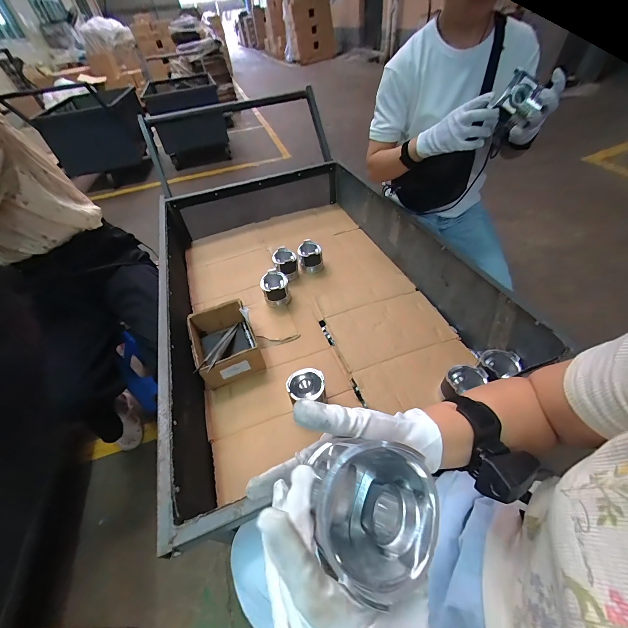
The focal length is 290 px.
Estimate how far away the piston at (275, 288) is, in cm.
92.4
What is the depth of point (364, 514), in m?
0.158
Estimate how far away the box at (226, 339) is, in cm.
77.1
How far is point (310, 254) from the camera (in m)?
0.984
